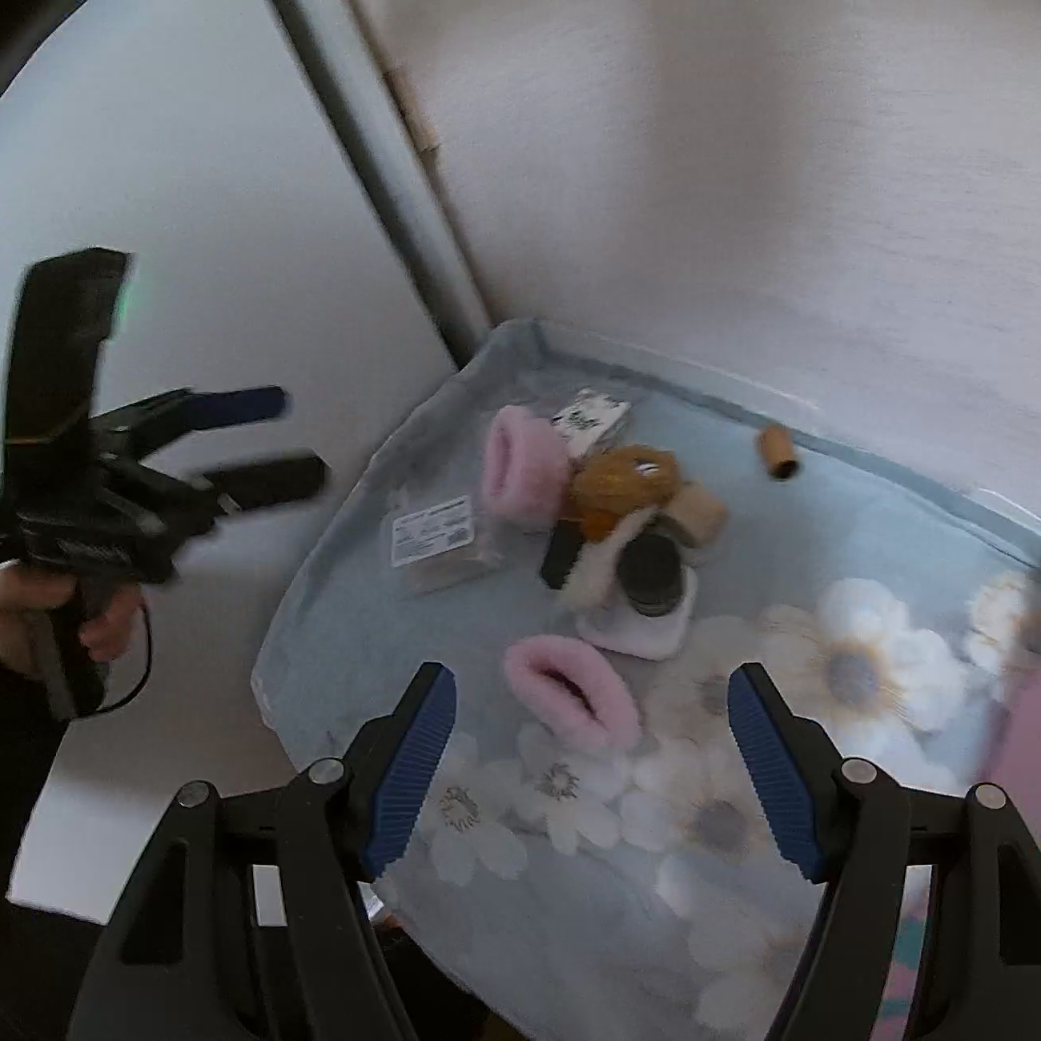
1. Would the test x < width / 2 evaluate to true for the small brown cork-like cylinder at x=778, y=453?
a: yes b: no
b
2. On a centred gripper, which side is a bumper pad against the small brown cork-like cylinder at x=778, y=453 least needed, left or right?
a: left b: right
a
